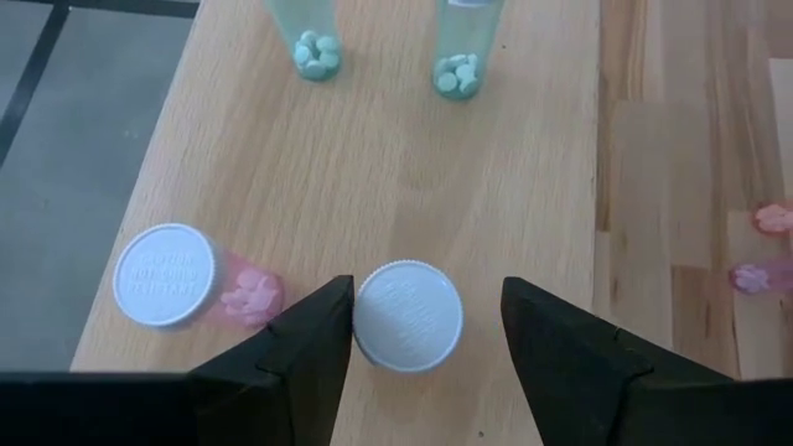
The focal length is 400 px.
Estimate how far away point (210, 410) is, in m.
0.04
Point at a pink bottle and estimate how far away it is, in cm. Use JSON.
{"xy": [408, 315], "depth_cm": 9.7}
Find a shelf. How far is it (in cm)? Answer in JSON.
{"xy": [373, 186], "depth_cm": 16.7}
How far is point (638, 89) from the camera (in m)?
0.34
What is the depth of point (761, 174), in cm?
31.5
